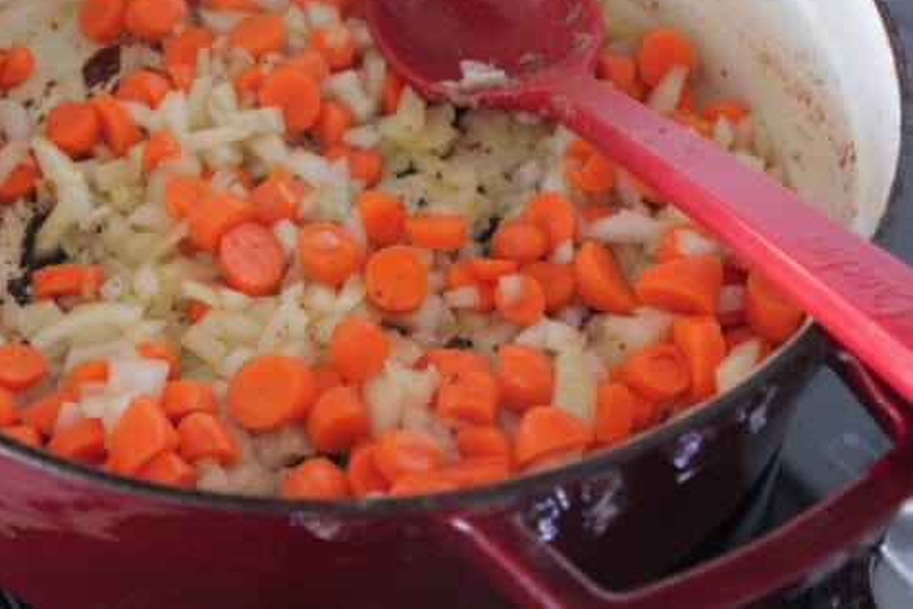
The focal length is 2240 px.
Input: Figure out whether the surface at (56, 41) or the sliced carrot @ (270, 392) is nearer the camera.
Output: The sliced carrot @ (270, 392)
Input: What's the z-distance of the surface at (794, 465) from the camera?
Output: 54.0 centimeters
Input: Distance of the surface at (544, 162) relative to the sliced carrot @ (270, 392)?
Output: 12.2 centimeters
